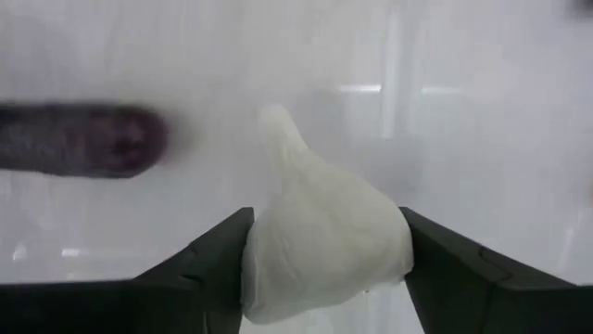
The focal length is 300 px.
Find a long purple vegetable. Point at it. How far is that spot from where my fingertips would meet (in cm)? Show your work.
Where the fingertips would meet: at (326, 220), depth: about 10.9 cm
Long purple vegetable: at (67, 139), depth: about 13.0 cm
Ahead = object depth - fingertip depth = 13.0 - 10.9 = 2.1 cm
Right of the fingertips: about -11.0 cm
Down from the fingertips: about -3.1 cm
Total distance = sqrt(ahead^2 + right^2 + down^2) = sqrt(2.1^2 + (-11.0)^2 + (-3.1)^2) = 11.6 cm
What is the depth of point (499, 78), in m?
0.149
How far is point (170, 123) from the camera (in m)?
0.162
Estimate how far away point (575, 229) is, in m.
0.160
